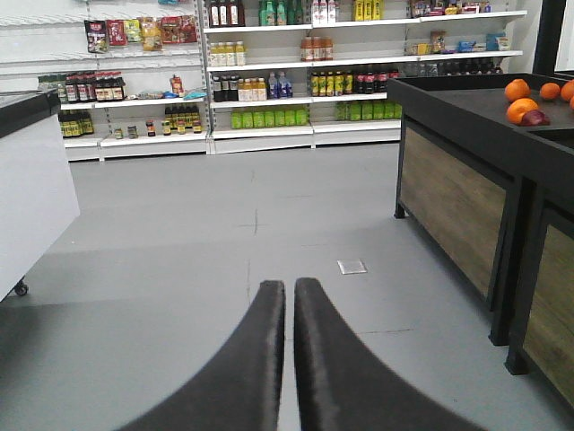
How much distance separates the camera from the spot at (324, 101)?
=> 4.16 m
How much distance separates the camera from the spot at (340, 294)?
=> 1.82 m
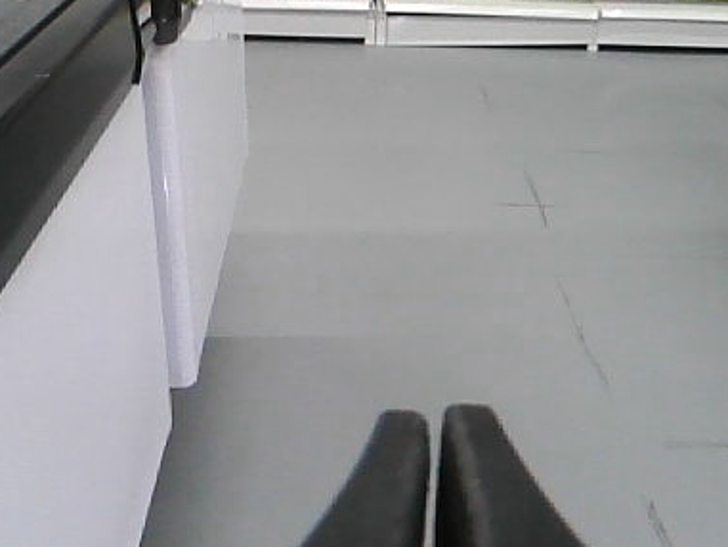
How much distance separates the camera from the spot at (171, 274)?
=> 1.06 m
How much distance separates the camera from the spot at (713, 360)?
=> 1.84 m
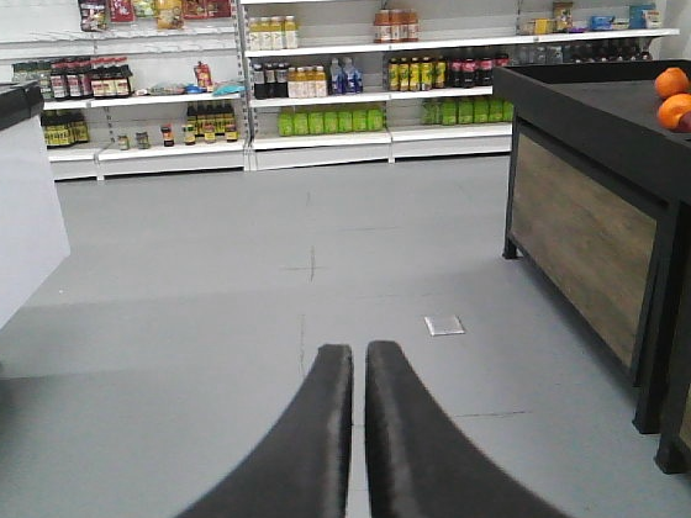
How much distance separates the camera from the spot at (205, 410)?
=> 1.68 m
How much distance separates the camera from the spot at (536, 315)?
=> 2.05 m
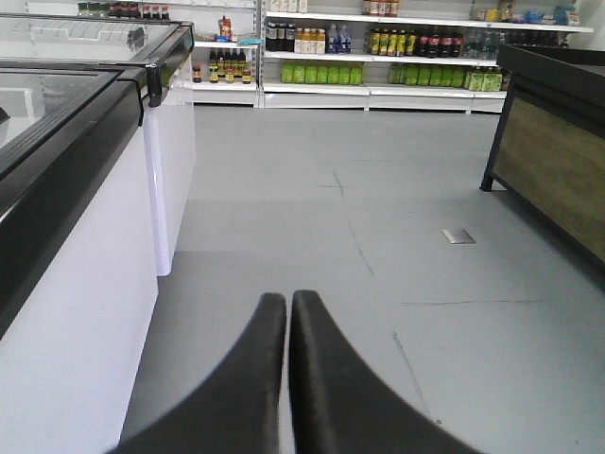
How much distance separates the camera from the spot at (285, 161)?
=> 2.81 m
How much distance separates the camera from the spot at (239, 112)?
=> 3.73 m
